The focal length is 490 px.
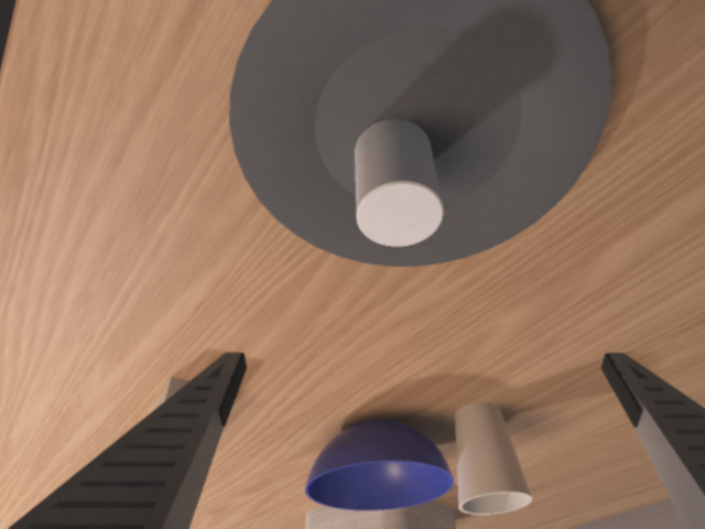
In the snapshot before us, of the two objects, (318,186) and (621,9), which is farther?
(318,186)

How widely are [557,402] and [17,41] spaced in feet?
1.827

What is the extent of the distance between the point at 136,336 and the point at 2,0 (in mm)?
961

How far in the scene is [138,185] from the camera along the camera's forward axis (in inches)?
12.02

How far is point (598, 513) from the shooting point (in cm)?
88.6

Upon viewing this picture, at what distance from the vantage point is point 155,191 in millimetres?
309

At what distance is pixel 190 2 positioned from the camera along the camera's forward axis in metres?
0.228

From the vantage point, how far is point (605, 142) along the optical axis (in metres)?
0.283

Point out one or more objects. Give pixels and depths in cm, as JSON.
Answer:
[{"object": "plate", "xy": [440, 75], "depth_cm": 24.8}, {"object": "bowl", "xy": [381, 476], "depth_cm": 61.4}, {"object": "cup", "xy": [487, 463], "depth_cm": 48.2}, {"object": "cylinder", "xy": [397, 184], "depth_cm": 23.0}]

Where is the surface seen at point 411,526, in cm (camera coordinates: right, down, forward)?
(8.8, 38.6, 71.6)

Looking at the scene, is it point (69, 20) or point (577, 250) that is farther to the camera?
point (577, 250)

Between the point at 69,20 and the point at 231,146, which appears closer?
the point at 69,20

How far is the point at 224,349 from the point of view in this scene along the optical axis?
443 mm

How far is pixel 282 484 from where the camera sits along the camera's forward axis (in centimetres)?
70.8

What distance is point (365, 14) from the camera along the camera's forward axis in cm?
22.1

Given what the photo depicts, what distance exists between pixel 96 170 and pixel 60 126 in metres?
0.030

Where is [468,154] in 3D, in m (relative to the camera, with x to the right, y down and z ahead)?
(0.069, -0.065, 0.284)
